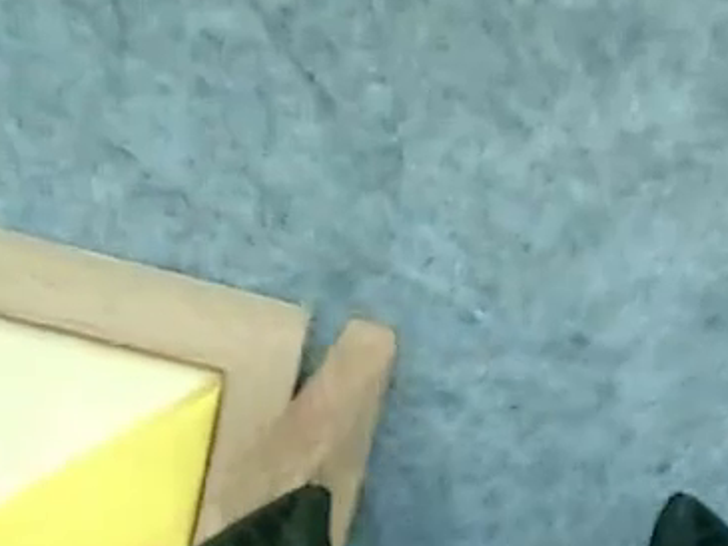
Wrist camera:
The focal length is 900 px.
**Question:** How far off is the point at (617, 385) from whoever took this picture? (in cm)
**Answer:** It's roughly 12.8 centimetres from the lens.

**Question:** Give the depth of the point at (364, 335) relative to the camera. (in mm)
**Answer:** 128 millimetres.

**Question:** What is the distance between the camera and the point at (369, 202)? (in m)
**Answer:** Approximately 0.126 metres.

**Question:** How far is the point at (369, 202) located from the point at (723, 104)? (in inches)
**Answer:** Straight line: 1.9 inches.

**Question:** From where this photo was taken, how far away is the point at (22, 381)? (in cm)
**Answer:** Maybe 13.2 centimetres.

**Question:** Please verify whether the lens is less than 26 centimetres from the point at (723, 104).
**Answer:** Yes.

